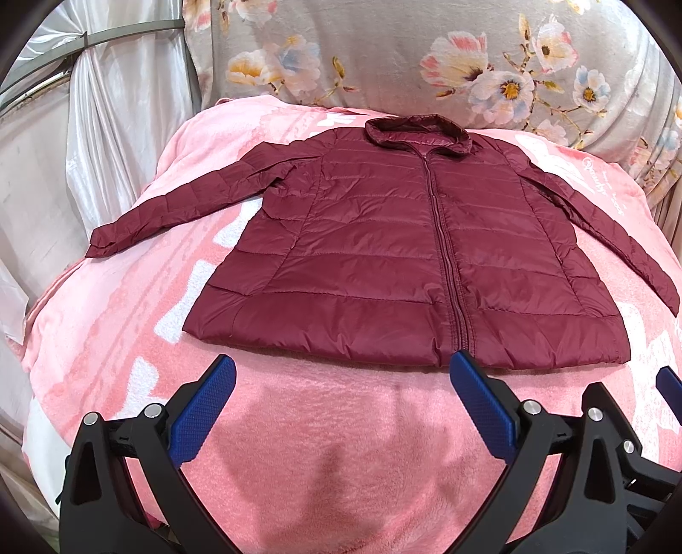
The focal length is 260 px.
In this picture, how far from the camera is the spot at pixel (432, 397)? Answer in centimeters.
19.1
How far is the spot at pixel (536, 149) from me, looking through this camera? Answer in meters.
0.534
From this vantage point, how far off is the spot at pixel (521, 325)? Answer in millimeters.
188
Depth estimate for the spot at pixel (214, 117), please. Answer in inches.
22.0
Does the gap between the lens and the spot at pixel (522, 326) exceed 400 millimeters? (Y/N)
N.
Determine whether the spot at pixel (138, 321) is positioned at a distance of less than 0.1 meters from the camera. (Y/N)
N.
